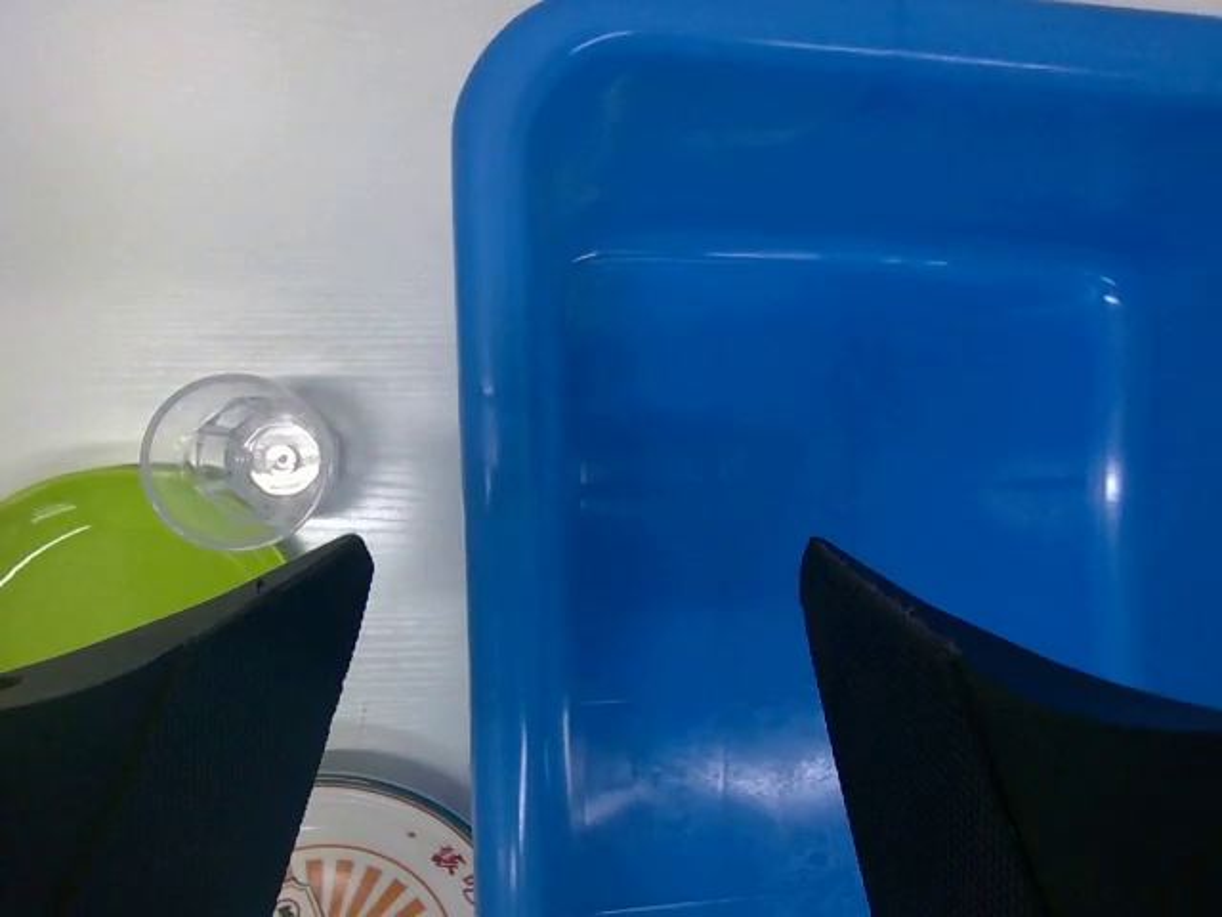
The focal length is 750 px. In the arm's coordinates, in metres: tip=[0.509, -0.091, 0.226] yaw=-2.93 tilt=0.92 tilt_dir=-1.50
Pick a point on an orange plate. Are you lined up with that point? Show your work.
Orange plate: at (384, 862)
Going straight down, the gripper lands at: (548, 530)
Offset right in the image: about -0.061 m
Offset up in the image: about -0.161 m
Image right, in the arm's axes = (cos(yaw), sin(yaw)) = (cos(-2.93), sin(-2.93)) = (-0.978, -0.210)
Image up, in the arm's axes = (-sin(yaw), cos(yaw)) = (0.210, -0.978)
Move = offset right * image right + offset up * image up = -0.061 * (-0.978, -0.210) + (-0.161) * (0.210, -0.978) = (0.026, 0.170) m
Target = tip + move = (0.509, -0.091) + (0.026, 0.170) = (0.535, 0.079) m
Distance to move = sqrt(0.026^2 + 0.170^2) = 0.172 m
Lined up (within 0.02 m)? 0.172 >= 0.02, so no
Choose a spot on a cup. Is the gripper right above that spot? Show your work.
Cup: at (241, 461)
Going straight down, the gripper lands at: (548, 530)
Offset right in the image: about -0.121 m
Offset up in the image: about 0.023 m
Image right, in the arm's axes = (cos(yaw), sin(yaw)) = (cos(-2.93), sin(-2.93)) = (-0.978, -0.210)
Image up, in the arm's axes = (-sin(yaw), cos(yaw)) = (0.210, -0.978)
Move = offset right * image right + offset up * image up = -0.121 * (-0.978, -0.210) + 0.023 * (0.210, -0.978) = (0.123, 0.003) m
Target = tip + move = (0.509, -0.091) + (0.123, 0.003) = (0.632, -0.088) m
Distance to move = sqrt(0.123^2 + 0.003^2) = 0.123 m
Lined up (within 0.02 m)? 0.123 >= 0.02, so no
